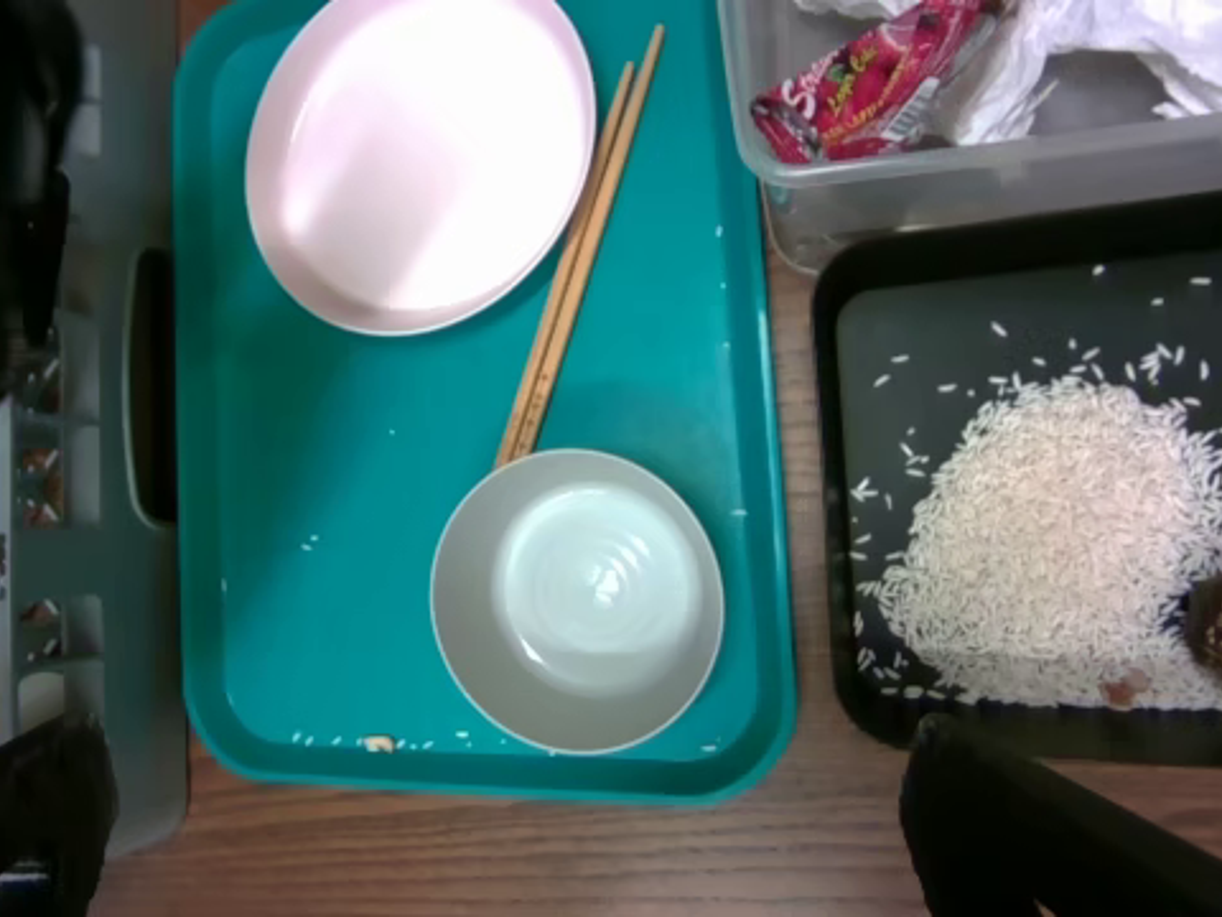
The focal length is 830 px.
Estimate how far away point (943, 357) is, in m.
0.329
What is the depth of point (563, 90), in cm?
38.7
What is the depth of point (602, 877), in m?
0.365
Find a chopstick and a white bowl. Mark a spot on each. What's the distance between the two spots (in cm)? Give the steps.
Chopstick: pixel (576, 263), depth ≈ 38.1 cm
White bowl: pixel (576, 574), depth ≈ 37.0 cm
Offset across the image ≈ 14.1 cm
Depth offset = 38.1 - 37.0 = 1.1 cm
Total distance = √(offset across the image² + depth offset²) = √(14.1² + 1.1²) = 14.1 cm
